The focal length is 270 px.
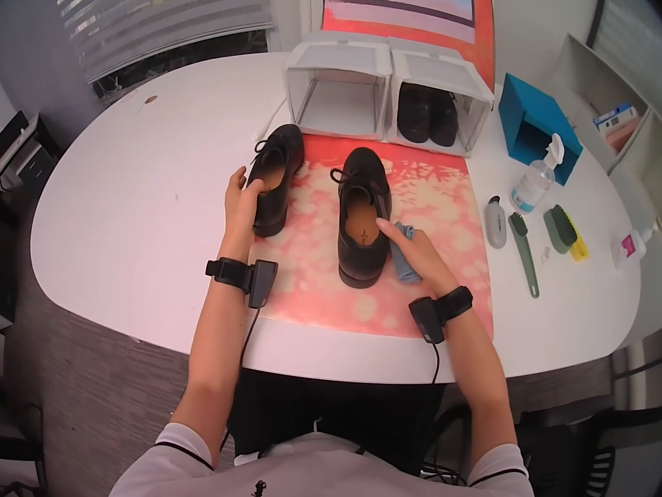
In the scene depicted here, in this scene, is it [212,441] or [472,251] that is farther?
[472,251]

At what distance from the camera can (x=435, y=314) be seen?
35.5 cm

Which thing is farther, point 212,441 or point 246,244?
point 246,244

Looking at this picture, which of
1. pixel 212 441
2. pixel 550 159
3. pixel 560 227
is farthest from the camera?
pixel 560 227

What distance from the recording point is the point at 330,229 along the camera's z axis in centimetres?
48.1

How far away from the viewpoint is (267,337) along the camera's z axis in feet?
1.243

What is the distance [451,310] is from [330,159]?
396mm

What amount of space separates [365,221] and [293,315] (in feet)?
0.627

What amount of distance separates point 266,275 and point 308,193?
0.214 metres

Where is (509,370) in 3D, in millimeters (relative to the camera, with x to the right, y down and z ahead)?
(328, 219, 373)

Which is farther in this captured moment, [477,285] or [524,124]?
[524,124]

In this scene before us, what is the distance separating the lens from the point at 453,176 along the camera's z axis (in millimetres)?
551

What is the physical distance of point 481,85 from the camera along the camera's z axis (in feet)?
1.471

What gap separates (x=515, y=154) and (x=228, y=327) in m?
0.808

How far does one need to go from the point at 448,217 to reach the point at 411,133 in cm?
23.5

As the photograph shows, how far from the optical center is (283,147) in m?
0.440

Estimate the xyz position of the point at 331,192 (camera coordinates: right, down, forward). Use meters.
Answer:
(0.001, -0.110, 0.519)

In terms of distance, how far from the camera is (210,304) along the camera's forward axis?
336mm

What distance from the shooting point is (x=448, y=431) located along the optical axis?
0.465 metres

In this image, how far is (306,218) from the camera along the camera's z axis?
0.490m

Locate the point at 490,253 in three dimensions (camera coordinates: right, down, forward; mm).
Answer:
(311, 9, 460)

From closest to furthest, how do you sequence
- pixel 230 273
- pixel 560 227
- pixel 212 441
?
1. pixel 212 441
2. pixel 230 273
3. pixel 560 227

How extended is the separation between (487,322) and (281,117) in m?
0.645
